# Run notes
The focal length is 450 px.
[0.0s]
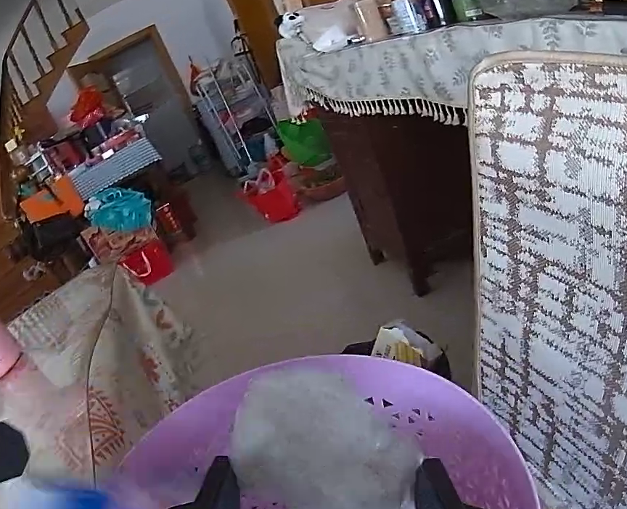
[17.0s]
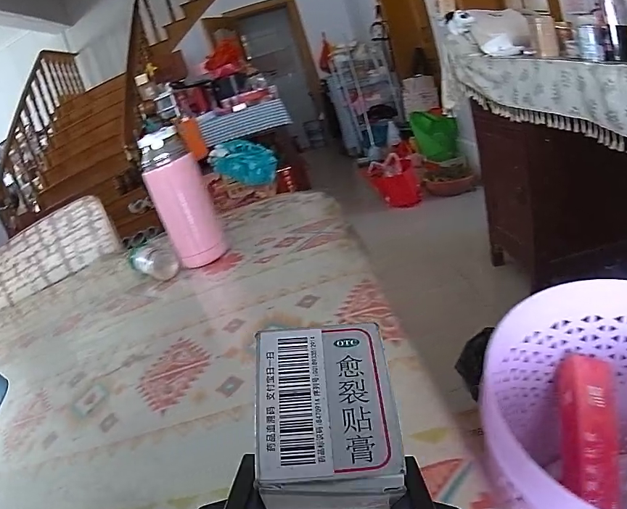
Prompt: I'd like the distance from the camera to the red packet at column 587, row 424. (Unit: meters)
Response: In this image, the depth of the red packet at column 587, row 424 is roughly 0.25 metres.

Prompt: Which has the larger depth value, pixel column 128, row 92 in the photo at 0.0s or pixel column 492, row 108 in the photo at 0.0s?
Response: Between pixel column 128, row 92 in the photo at 0.0s and pixel column 492, row 108 in the photo at 0.0s, the greater distance from the camera belongs to pixel column 128, row 92 in the photo at 0.0s.

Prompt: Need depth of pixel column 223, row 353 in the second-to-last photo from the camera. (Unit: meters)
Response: As far as I can tell, pixel column 223, row 353 in the second-to-last photo is 1.71 metres from the camera.

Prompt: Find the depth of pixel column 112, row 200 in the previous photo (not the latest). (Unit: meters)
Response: The estimated depth of pixel column 112, row 200 in the previous photo (not the latest) from the camera is 2.42 metres.

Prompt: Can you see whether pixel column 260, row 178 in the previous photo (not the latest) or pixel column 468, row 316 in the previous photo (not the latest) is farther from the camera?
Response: Looking at pixel column 260, row 178 in the previous photo (not the latest) and pixel column 468, row 316 in the previous photo (not the latest), the one further back is pixel column 260, row 178 in the previous photo (not the latest).

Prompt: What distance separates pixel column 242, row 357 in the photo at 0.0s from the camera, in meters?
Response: Pixel column 242, row 357 in the photo at 0.0s lies at roughly 1.63 metres from the camera.

